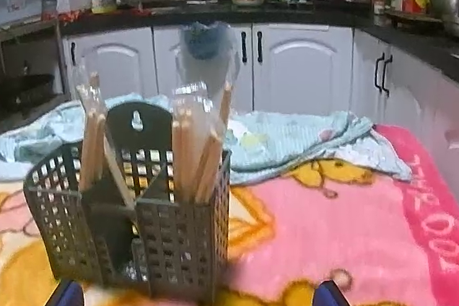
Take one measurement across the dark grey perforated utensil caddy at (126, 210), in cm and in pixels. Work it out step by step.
Physical size: about 17.4 cm
Opposite edges: (117, 286), (139, 102)
Apparent size = sqrt((139 - 117)^2 + (286 - 102)^2) = 185 px
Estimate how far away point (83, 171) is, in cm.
29.3
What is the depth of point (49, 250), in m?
0.353
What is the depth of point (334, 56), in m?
1.382
